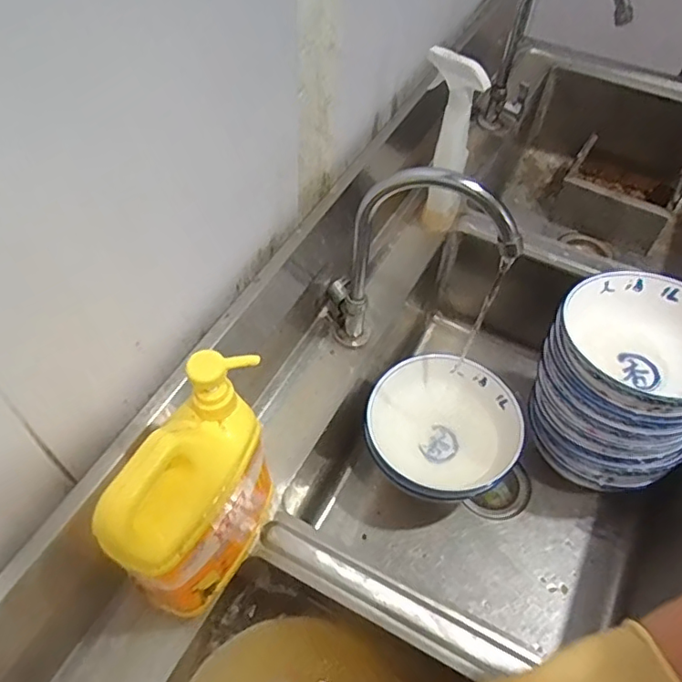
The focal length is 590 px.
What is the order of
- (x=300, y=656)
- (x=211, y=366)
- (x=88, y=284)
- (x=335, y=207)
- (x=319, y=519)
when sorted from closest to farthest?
(x=211, y=366) → (x=88, y=284) → (x=300, y=656) → (x=335, y=207) → (x=319, y=519)

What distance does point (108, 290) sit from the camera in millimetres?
555

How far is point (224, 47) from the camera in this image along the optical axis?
549 mm

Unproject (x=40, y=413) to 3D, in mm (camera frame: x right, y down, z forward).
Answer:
(-258, 62, 506)

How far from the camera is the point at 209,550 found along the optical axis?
1.561 ft

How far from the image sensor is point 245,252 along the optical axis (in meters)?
0.647

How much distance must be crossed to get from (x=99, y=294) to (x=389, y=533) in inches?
19.79

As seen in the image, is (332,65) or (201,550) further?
(332,65)

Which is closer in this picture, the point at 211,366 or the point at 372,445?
the point at 211,366

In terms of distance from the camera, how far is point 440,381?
844 millimetres

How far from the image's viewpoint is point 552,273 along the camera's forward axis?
861 millimetres

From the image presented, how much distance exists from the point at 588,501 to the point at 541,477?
0.070 metres

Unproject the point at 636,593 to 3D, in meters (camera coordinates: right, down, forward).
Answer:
(0.388, 0.330, 0.773)

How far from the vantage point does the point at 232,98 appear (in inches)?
22.61

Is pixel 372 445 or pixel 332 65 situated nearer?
pixel 332 65

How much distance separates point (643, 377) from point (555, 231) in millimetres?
533

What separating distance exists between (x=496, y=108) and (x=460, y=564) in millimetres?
738

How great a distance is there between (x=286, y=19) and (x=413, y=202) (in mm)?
372

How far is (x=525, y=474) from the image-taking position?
86.6 centimetres

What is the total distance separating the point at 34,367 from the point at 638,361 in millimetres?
680

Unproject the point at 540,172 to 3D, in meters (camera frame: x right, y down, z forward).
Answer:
(0.420, -0.354, 1.242)

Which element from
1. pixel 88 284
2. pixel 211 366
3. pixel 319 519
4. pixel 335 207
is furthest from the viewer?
pixel 319 519

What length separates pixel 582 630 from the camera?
29.12 inches
